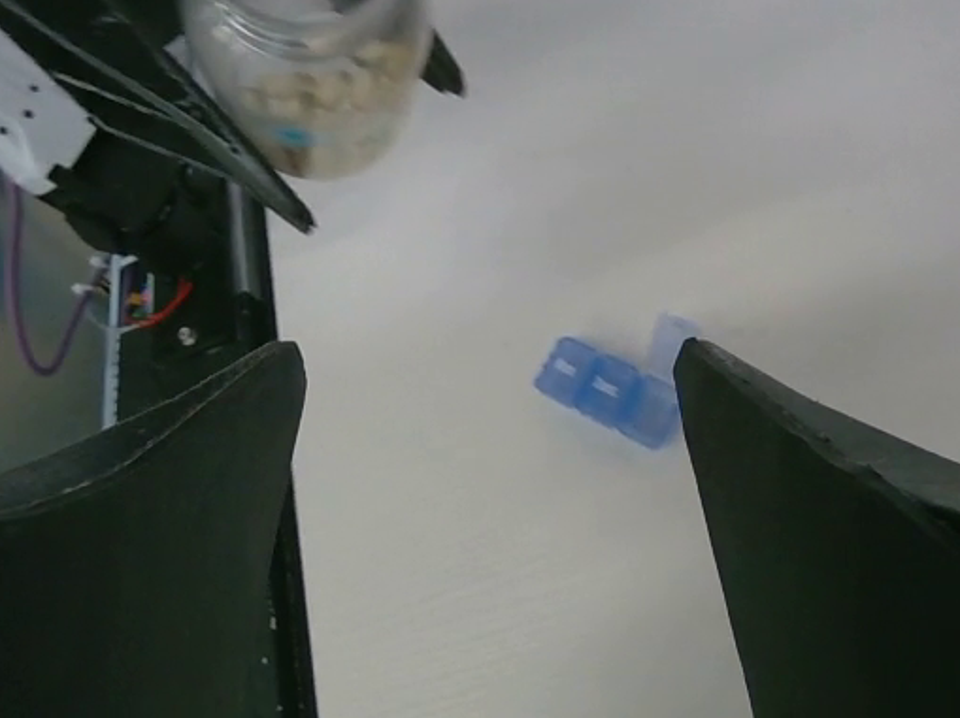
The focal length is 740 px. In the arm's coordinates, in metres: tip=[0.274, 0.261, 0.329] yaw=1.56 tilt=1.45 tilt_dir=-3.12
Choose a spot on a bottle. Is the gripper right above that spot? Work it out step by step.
Bottle: pixel (304, 2)
Going straight down, the gripper lands at: (639, 586)
Offset right in the image ≈ -0.019 m
Offset up in the image ≈ 0.044 m
Image right, in the arm's axes = (cos(yaw), sin(yaw)) = (cos(1.56), sin(1.56)) = (0.011, 1.000)
Image up, in the arm's axes = (-sin(yaw), cos(yaw)) = (-1.000, 0.011)
Move = offset right · image right + offset up · image up = -0.019 · (0.011, 1.000) + 0.044 · (-1.000, 0.011) = (-0.044, -0.019) m
Goal = tip + move = (0.274, 0.261) + (-0.044, -0.019) = (0.230, 0.242) m
Length of the move = √((-0.044)² + (-0.019)²) = 0.048 m
Lined up (within 0.02 m)? 0.048 ≥ 0.02, so no
